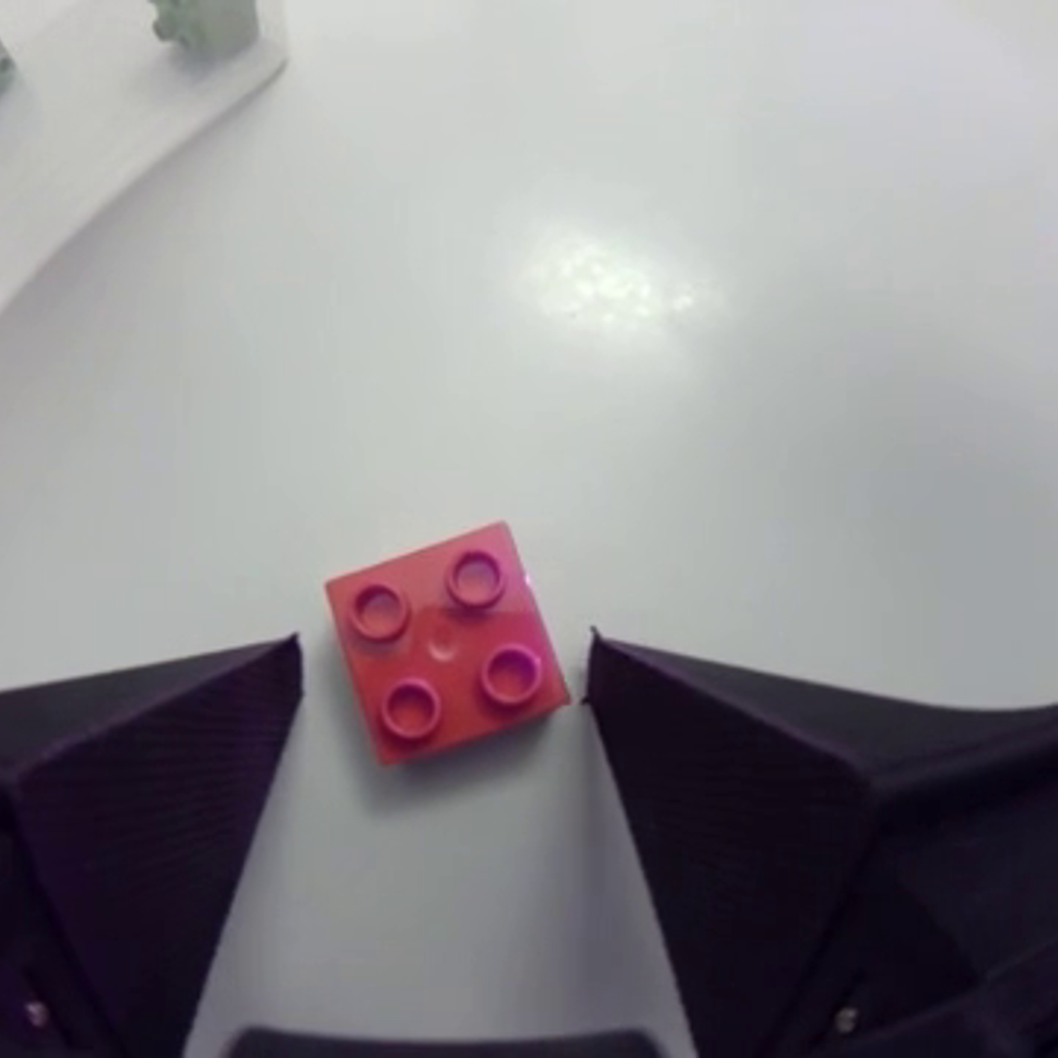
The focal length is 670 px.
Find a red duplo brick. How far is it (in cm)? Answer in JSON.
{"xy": [448, 639], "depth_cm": 10.3}
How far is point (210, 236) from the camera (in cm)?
15.1
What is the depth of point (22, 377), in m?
0.144
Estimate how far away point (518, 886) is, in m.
0.106
